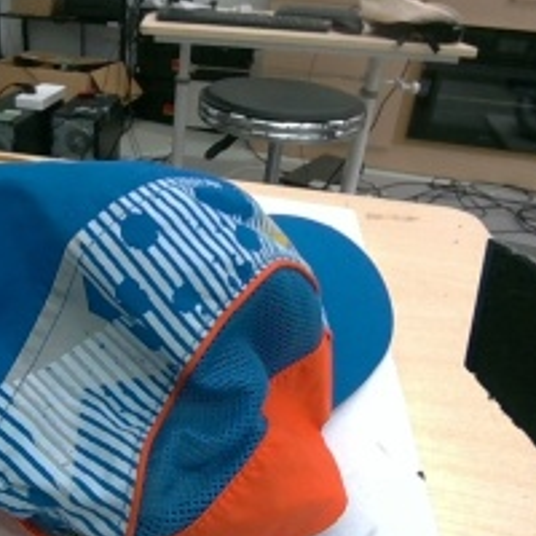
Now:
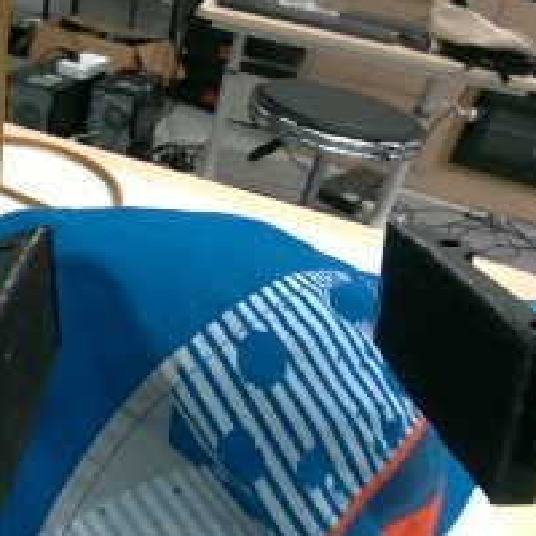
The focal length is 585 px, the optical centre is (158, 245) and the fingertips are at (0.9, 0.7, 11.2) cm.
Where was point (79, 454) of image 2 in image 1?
[27, 331]
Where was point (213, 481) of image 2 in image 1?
[123, 329]
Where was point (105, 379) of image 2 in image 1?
[36, 270]
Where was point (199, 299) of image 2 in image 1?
[92, 198]
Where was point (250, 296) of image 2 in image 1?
[129, 192]
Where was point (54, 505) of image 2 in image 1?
[12, 367]
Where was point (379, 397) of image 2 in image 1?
[231, 250]
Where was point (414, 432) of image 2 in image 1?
[262, 273]
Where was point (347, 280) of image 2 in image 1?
[215, 185]
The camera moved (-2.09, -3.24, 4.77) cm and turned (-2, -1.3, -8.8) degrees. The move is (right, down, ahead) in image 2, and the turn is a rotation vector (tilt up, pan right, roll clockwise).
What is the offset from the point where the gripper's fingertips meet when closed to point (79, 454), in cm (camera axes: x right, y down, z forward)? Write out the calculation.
In image 1: (27, 331)
Lens distortion: small
Without the rotation = (27, 331) rotated by (2, 1.3, 8.8) degrees = (31, 290)
Disparity in y = 290 - 454 = -164 px
Pixels from centre = 290 - 245 = 45 px
Depth = (focal length * move down - pixels from centre * move ahead) / disparity = (585 * (-3.24) - 45 * 4.77) / (-164) = (-1895.4 - 214.65) / (-164) = -2110.05 / (-164) = 12.9 cm
Right of the camera = (x - centre x) * depth / focal length = (79 - 158) * 12.9 / 585 = -1.7 cm
Down from the camera = (y - centre y) * depth / focal length = (454 - 245) * 12.9 / 585 = 4.6 cm
From the fingertips = (right, down, depth) - fingertips = (-1.7, 4.6, 12.9) - (0.9, 0.7, 11.2) = (-2.6, 3.9, 1.7) cm
Between the fingers? no
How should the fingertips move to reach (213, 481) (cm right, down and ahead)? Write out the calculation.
In image 1: (123, 329)
Lens distortion: small
Without the rotation = (123, 329) rotated by (2, 1.3, 8.8) degrees = (126, 303)
Disparity in y = 303 - 481 = -178 px
Pixels from centre = 303 - 245 = 58 px
Depth = (focal length * move down - pixels from centre * move ahead) / disparity = (585 * (-3.24) - 58 * 4.77) / (-178) = (-1895.4 - 276.66) / (-178) = -2172.06 / (-178) = 12.2 cm
Right of the camera = (x - centre x) * depth / focal length = (213 - 158) * 12.2 / 585 = 1.1 cm
Down from the camera = (y - centre y) * depth / focal length = (481 - 245) * 12.2 / 585 = 4.9 cm
From the fingertips = (right, down, depth) - fingertips = (1.1, 4.9, 12.2) - (0.9, 0.7, 11.2) = (0.2, 4.2, 1.0) cm
Between the fingers? no
